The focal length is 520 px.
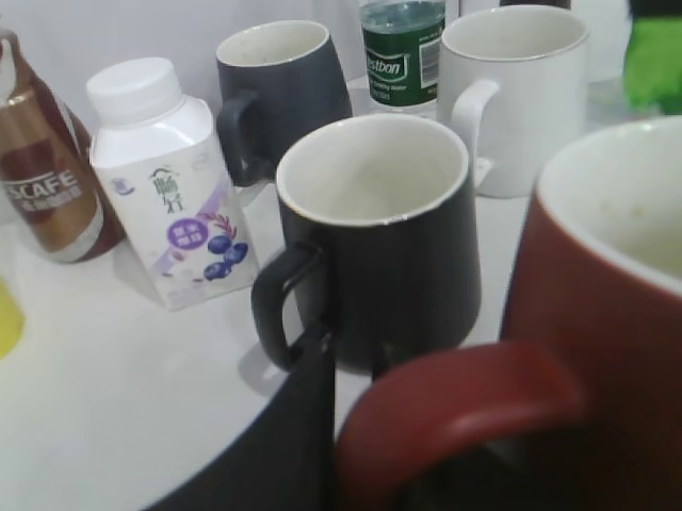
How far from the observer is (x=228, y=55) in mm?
358

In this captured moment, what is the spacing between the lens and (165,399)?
24.3cm

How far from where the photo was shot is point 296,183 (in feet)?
0.737

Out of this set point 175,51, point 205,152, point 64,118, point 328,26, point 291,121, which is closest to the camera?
point 205,152

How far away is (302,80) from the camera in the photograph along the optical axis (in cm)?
32.6

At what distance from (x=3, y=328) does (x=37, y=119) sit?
112mm

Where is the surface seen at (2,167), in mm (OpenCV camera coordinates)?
(-185, -38, 289)

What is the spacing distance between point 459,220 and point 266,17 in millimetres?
290

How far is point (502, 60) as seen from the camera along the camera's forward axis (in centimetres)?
27.1

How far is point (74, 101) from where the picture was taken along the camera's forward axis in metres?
0.368

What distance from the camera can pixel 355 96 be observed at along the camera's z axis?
0.451 m

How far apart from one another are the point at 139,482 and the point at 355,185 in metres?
0.159

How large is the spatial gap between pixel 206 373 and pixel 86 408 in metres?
0.056

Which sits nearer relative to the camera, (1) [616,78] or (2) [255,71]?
(2) [255,71]

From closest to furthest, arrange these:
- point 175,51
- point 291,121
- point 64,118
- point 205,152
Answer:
point 205,152 → point 64,118 → point 291,121 → point 175,51

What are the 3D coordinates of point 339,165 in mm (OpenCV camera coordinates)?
(-1, -34, 246)

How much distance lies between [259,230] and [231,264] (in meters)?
0.051

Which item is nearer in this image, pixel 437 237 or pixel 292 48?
pixel 437 237

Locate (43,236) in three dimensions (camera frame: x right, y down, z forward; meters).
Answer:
(-0.179, -0.001, 0.318)

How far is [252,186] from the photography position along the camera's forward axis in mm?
365

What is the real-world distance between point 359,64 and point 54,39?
0.790 feet

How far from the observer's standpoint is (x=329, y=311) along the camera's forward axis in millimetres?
216

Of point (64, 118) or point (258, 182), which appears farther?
point (258, 182)
